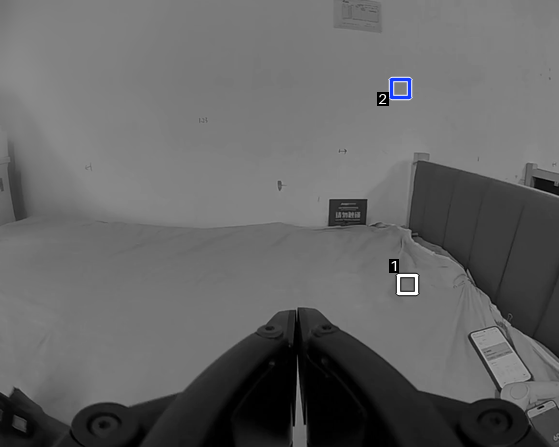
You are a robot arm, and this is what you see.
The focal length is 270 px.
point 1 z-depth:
0.681 metres
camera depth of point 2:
1.044 metres
